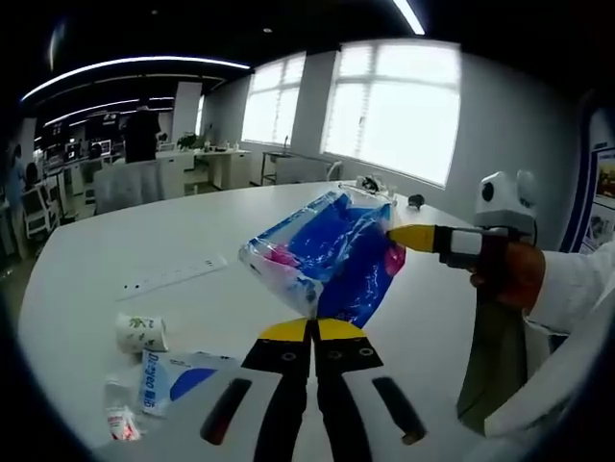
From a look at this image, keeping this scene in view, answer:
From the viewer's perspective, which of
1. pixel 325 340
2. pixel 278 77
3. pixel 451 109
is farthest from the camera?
pixel 278 77

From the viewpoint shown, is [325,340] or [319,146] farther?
[319,146]

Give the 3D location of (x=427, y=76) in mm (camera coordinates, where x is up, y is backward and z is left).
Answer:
(1701, -1520, -1283)

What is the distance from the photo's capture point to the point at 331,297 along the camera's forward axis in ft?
0.41

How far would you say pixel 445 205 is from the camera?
1786 millimetres

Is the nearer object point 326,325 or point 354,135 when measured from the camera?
point 326,325

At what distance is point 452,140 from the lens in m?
1.59

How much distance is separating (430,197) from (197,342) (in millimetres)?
2239

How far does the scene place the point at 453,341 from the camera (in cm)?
31.2

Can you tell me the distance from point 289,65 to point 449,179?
128.04 inches

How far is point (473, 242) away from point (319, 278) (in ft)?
0.49

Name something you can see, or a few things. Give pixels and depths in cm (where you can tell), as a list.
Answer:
- red label (120, 416)
- white tabletop (192, 241): 52.0 cm
- flat blue-and-white packet (168, 377)
- long white power strip (173, 276): 37.5 cm

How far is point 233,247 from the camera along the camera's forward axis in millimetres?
532

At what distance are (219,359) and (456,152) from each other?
2300 millimetres

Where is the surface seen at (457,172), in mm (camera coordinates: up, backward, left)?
(563, -1620, -1474)

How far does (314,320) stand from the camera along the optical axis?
0.368 feet

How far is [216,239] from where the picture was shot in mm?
559

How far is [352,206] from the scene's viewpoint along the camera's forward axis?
196mm
